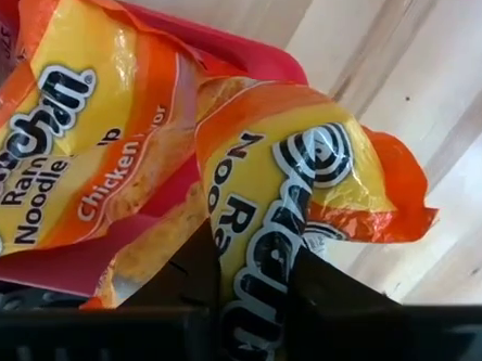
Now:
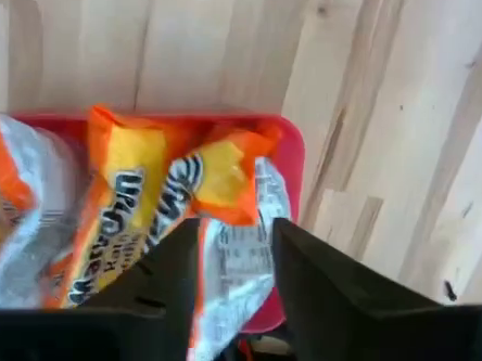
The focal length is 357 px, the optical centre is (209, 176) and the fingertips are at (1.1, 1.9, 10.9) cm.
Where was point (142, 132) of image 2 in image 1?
[104, 19]
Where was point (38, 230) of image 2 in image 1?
out of view
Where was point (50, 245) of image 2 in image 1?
out of view
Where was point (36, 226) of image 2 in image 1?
out of view
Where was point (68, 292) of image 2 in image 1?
out of view
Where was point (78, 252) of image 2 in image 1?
out of view
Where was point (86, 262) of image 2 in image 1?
out of view
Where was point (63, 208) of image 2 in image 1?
out of view
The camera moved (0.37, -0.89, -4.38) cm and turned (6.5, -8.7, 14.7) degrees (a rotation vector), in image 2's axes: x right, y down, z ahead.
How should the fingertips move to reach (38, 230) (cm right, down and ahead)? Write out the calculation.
Same point in image 1: out of view, so can't triangulate
Depth ≈ 15.9 cm
Right of the camera = (x - centre x) × depth / focal length = (38 - 209) × 15.9 / 357 = -7.6 cm
Down from the camera = (y - centre y) × depth / focal length = (230 - 176) × 15.9 / 357 = 2.4 cm
Offset = (right, down, depth) - fingertips = (-7.6, 2.4, 15.9) - (1.1, 1.9, 10.9) = (-8.7, 0.5, 5.0) cm
Would the fingertips close on that exact spot? no
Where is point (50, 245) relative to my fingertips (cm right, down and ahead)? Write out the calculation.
Same point in image 1: out of view, so can't triangulate
Depth ≈ 17.1 cm
Right of the camera = (x - centre x) × depth / focal length = (50 - 209) × 17.1 / 357 = -7.6 cm
Down from the camera = (y - centre y) × depth / focal length = (245 - 176) × 17.1 / 357 = 3.3 cm
Offset = (right, down, depth) - fingertips = (-7.6, 3.3, 17.1) - (1.1, 1.9, 10.9) = (-8.7, 1.4, 6.2) cm
Would the fingertips close on that exact spot? no
